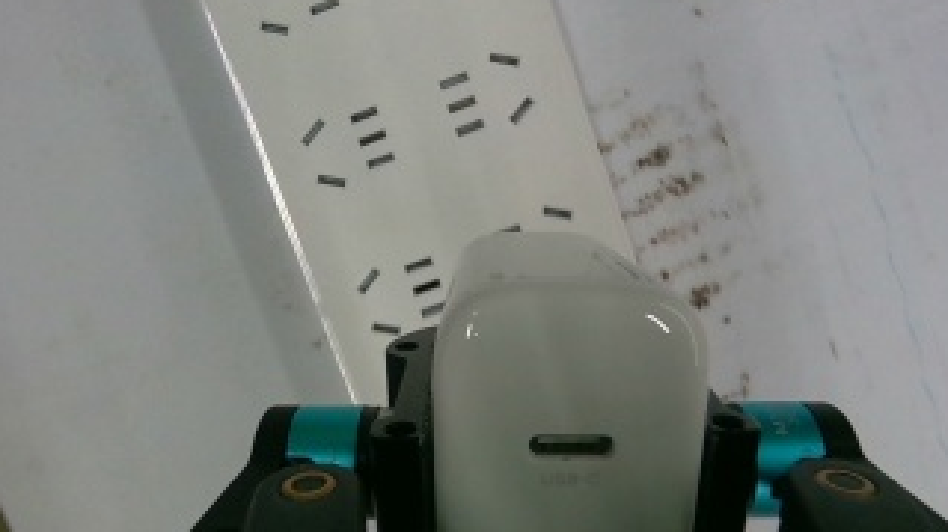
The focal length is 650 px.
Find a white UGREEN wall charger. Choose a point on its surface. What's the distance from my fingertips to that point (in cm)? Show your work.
Where the fingertips would meet: pixel (519, 378), depth ≈ 11.2 cm
White UGREEN wall charger: pixel (569, 384), depth ≈ 7.2 cm
Ahead = object depth - fingertip depth = 7.2 - 11.2 = -4.0 cm
Right of the fingertips ≈ 0.2 cm
Down from the fingertips ≈ -0.2 cm
Total distance = √(ahead² + right² + down²) = √((-4.0)² + 0.2² + (-0.2)²) = 4.0 cm
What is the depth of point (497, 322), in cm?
7.1
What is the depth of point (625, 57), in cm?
19.5
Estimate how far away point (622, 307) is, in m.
0.070
